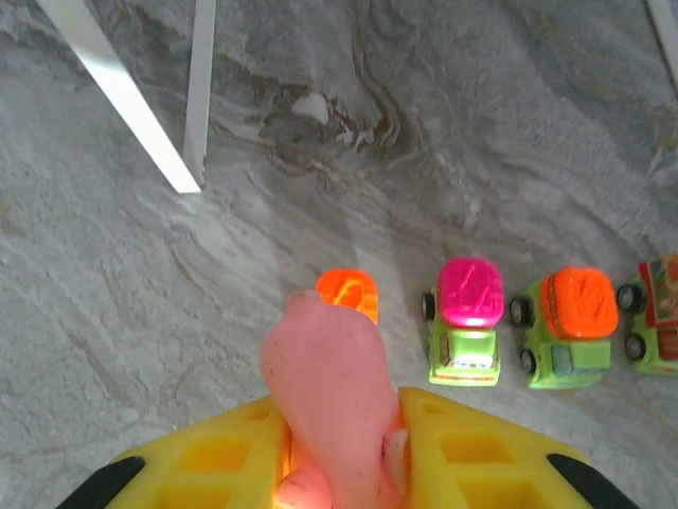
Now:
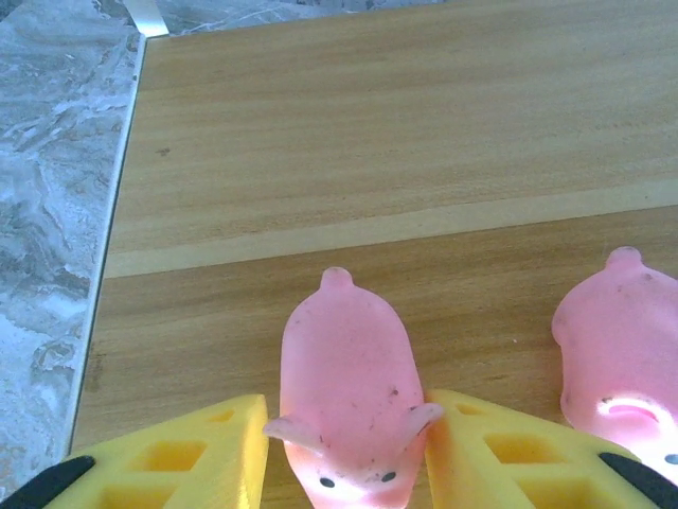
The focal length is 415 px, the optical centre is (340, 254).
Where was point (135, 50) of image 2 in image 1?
out of view
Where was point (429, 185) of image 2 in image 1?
out of view
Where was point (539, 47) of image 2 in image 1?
out of view
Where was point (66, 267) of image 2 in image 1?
out of view
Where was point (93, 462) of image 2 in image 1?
on the gripper
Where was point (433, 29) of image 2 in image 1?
out of view
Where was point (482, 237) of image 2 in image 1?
out of view
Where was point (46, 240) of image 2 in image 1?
out of view
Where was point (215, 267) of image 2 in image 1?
out of view
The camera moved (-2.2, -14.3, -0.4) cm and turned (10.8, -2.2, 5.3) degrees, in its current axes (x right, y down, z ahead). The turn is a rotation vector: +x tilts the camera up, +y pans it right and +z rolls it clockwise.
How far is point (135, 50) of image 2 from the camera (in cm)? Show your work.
Same point in image 1: out of view, so can't triangulate
Depth ≈ 44.1 cm
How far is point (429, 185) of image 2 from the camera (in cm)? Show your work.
Same point in image 1: out of view, so can't triangulate
Depth ≈ 13.3 cm
